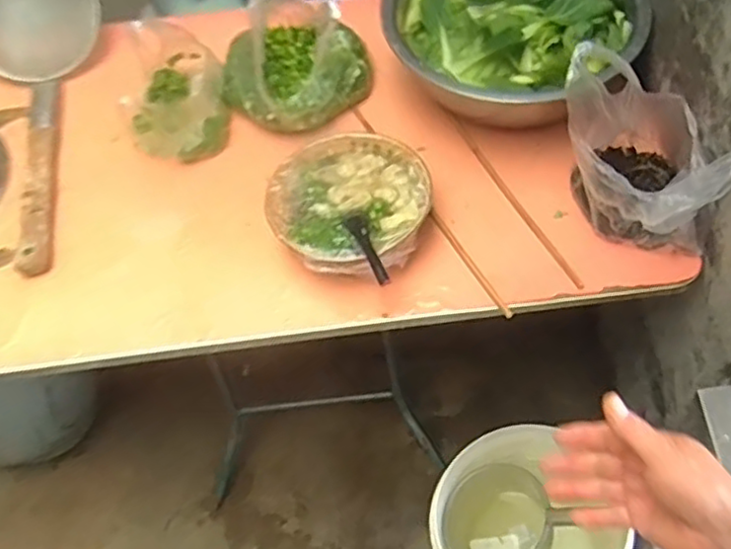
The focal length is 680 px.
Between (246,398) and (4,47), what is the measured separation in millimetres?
716

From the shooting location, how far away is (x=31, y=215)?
939mm

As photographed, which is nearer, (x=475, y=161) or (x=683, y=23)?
(x=683, y=23)

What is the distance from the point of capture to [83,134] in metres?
1.01

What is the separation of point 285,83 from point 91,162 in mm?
277

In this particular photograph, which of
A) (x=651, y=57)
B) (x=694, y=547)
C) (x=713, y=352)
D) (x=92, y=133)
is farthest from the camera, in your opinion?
(x=92, y=133)

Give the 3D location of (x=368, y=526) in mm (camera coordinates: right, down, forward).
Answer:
(10, 550, 1452)

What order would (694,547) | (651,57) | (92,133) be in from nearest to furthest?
1. (694,547)
2. (651,57)
3. (92,133)

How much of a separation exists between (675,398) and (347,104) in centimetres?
63.1

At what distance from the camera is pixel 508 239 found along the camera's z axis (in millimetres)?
831

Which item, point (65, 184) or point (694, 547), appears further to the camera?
point (65, 184)

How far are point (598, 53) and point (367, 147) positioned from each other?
0.999 ft

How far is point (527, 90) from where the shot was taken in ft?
2.83

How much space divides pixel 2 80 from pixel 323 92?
1.553ft

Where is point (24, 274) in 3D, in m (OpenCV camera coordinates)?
(-0.403, 0.005, 0.899)

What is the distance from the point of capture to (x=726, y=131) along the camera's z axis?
0.70 meters

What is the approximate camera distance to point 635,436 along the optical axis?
43.2 cm

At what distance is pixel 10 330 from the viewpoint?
2.861 ft

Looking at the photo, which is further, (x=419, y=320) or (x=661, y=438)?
(x=419, y=320)

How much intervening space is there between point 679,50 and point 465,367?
876mm

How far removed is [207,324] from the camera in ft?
2.80

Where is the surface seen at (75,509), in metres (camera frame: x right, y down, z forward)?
(-0.603, 0.503, 1.520)

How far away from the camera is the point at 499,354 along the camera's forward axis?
58.53 inches
